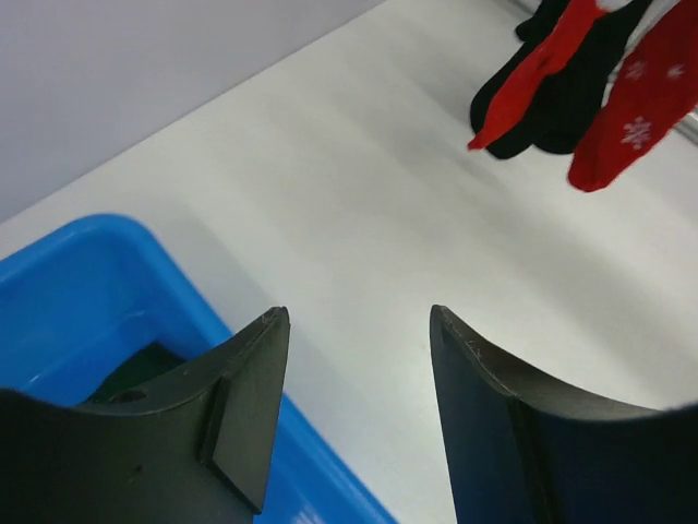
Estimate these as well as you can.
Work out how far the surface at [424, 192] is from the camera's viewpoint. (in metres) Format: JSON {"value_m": 0.526}
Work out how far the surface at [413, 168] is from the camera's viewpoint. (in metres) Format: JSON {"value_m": 0.539}
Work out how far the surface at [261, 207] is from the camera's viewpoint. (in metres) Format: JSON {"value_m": 0.485}
